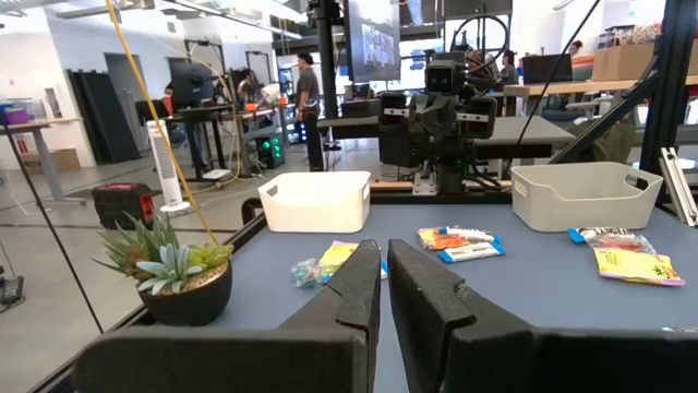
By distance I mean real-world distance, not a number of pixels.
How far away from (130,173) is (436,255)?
5448 mm

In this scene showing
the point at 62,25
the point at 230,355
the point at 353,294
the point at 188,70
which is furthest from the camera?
the point at 62,25

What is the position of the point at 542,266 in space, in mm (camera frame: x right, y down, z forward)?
(253, 89, 467)

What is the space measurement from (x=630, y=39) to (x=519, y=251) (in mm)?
2363

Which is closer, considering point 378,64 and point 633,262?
point 633,262

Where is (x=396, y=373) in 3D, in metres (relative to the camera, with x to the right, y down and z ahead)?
(0.039, 0.154, 0.312)

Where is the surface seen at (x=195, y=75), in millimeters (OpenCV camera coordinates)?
(-1818, -1445, 4091)

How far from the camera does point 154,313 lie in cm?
37.7

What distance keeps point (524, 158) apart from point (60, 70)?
6.552 meters

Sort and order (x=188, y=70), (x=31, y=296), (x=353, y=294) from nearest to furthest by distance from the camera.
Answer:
(x=353, y=294) < (x=31, y=296) < (x=188, y=70)

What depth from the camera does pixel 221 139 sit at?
15.924 ft

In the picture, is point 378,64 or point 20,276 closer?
point 378,64

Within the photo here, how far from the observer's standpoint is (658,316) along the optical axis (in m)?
0.356

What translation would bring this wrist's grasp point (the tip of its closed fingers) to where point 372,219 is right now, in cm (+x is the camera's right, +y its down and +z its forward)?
(2.9, 1.9, 56.8)

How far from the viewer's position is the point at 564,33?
4120 millimetres

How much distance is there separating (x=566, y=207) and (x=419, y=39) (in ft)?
12.759

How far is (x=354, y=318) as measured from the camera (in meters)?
0.061

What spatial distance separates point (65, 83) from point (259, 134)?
314.5cm

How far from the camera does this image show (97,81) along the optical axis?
530.1 centimetres

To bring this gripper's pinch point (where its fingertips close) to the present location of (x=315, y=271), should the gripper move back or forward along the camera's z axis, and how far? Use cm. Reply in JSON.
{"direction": "forward", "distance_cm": 38.2}

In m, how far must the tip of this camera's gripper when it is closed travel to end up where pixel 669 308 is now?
0.422

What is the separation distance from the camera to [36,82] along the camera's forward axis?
508.2 centimetres

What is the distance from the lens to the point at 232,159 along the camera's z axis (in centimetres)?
481.2

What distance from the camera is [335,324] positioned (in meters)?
0.059

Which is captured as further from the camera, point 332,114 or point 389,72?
point 389,72

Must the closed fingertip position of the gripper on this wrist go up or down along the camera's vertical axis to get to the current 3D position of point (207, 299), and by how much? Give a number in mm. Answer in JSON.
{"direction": "down", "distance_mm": 89}

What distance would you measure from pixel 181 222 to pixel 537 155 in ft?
9.953
